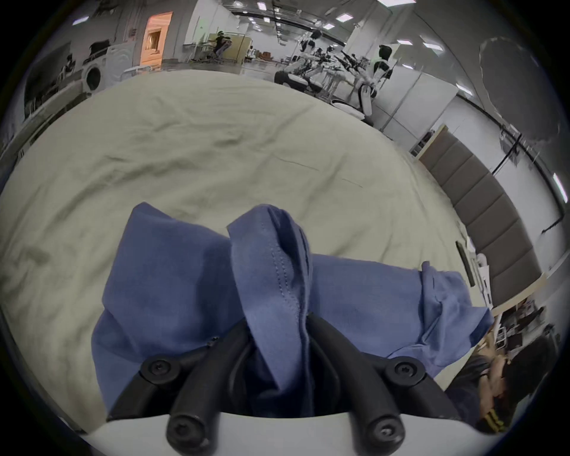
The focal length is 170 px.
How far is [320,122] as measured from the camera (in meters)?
0.41

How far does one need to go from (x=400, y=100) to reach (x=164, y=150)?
392.0 centimetres

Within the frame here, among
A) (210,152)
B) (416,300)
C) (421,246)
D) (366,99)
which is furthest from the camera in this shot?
(366,99)

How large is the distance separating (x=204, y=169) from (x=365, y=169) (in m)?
0.30

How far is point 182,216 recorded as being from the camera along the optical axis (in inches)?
4.86

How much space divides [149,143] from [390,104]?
408.1 centimetres

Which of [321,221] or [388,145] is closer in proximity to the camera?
[321,221]

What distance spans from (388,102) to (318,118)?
3.72m

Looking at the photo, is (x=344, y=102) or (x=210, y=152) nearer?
(x=210, y=152)

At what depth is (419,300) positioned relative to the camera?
0.14 m

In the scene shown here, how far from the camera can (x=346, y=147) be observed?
352 millimetres

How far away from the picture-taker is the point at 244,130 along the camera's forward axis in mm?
237

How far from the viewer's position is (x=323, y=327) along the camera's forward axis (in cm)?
7.2

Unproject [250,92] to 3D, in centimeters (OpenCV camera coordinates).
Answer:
(-10.8, -42.2, 40.2)

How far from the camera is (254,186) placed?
0.17 meters

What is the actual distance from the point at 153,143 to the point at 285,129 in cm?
23.0

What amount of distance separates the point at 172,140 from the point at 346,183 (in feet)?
0.85

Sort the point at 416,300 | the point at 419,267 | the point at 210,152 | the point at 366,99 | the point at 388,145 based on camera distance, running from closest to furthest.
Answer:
the point at 416,300 < the point at 210,152 < the point at 419,267 < the point at 388,145 < the point at 366,99

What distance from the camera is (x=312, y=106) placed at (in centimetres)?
52.8

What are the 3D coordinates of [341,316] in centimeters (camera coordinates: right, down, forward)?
(4.1, 6.4, 10.8)

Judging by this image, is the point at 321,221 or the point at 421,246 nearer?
the point at 321,221

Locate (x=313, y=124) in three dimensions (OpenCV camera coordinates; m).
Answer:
(0.072, -0.264, 0.370)

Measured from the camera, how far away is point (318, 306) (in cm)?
10.6
